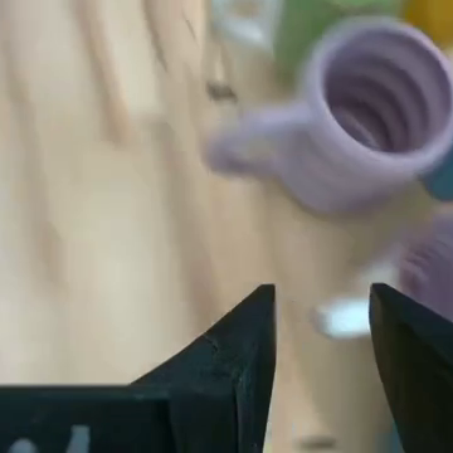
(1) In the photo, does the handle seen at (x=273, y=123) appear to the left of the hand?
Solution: Yep
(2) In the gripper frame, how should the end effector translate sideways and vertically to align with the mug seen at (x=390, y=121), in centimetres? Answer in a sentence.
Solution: Move the gripper 4.9cm to the right and 3.0cm up.
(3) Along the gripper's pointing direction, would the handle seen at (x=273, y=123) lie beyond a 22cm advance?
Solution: Nope
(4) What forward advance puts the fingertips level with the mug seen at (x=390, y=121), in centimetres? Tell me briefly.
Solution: Close to 15.1cm.
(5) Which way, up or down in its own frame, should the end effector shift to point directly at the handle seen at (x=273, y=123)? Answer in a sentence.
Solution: It's up in the gripper's frame.
